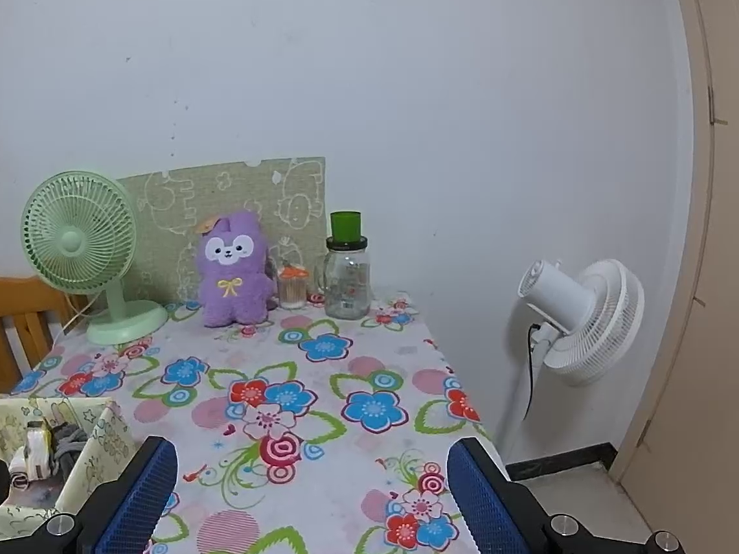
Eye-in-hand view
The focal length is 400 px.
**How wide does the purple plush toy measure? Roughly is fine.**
about 5 inches

